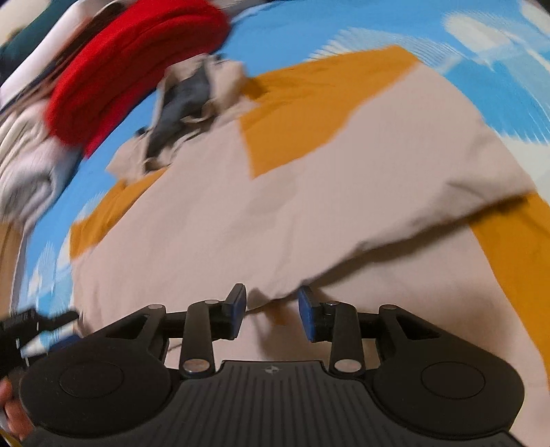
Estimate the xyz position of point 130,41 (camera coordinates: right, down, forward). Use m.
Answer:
(-0.329, -0.434, 0.400)

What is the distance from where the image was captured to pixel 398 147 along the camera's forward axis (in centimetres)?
16.8

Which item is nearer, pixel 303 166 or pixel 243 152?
pixel 303 166

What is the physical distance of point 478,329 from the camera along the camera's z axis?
12.1 centimetres

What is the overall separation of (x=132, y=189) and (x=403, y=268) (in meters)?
0.327

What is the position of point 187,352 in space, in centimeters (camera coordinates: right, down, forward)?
(-2.4, 3.3, 6.2)

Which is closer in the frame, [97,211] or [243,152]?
[243,152]

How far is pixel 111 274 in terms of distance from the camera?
272mm

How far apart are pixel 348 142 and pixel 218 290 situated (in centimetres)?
16.3

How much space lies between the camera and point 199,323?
0.261 feet

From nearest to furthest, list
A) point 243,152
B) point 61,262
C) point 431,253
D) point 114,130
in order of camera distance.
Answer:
point 431,253
point 243,152
point 61,262
point 114,130

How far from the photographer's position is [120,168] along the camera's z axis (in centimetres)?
33.5

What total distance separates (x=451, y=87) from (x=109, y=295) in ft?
1.416

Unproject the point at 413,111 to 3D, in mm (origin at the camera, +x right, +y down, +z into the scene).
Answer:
(115, -98, 172)

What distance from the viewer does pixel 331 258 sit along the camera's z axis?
171 mm

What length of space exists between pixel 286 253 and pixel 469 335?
14.9 centimetres

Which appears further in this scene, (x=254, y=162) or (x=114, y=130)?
(x=114, y=130)

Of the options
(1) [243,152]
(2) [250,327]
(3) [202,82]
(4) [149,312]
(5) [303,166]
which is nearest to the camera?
(4) [149,312]

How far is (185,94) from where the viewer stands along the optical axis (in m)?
0.316

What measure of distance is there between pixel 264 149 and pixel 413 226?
0.154 metres

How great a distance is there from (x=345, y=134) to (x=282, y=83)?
0.164 meters

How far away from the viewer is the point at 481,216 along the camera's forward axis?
0.483 ft

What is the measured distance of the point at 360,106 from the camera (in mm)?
209
